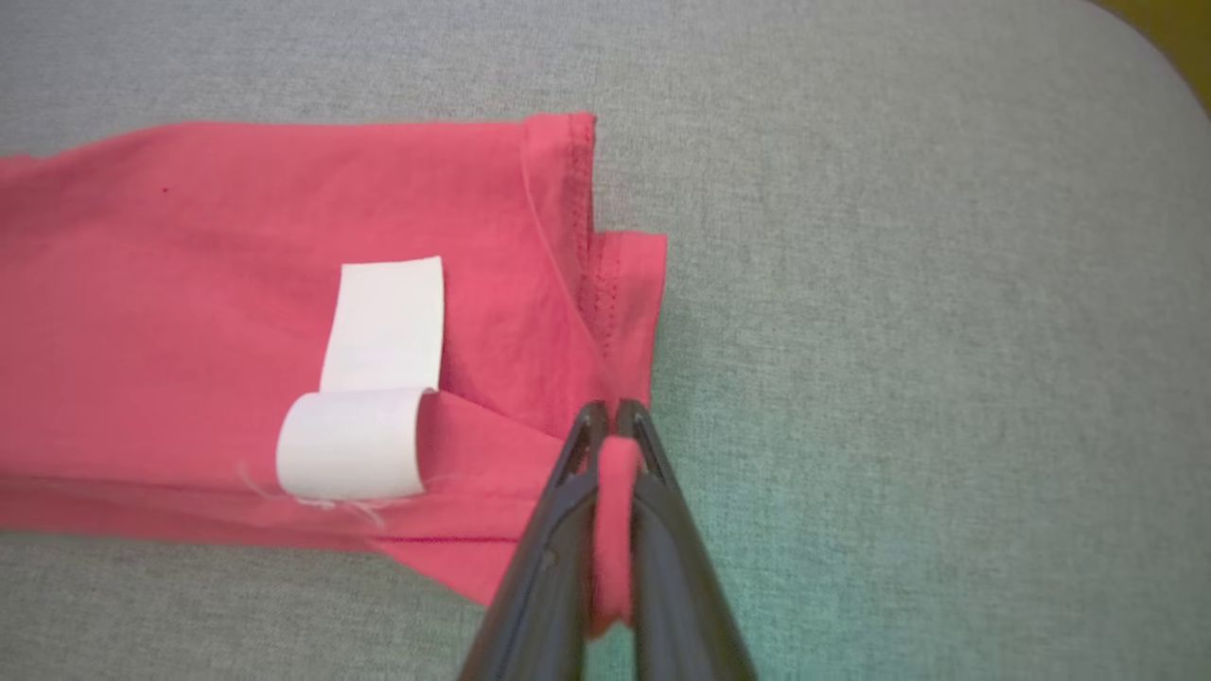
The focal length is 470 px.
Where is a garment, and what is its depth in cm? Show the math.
Position in the image: (183, 233)
Opposite edges: (332, 127), (332, 548)
Size in the image = 548 - 127 = 421 px
Actual size: about 11.9 cm
Depth = focal length * actual size / size in the image = 470 * 11.9 / 421 = 13.3 cm
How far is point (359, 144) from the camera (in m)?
0.13
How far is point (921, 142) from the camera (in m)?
0.17
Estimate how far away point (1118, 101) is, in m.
0.19
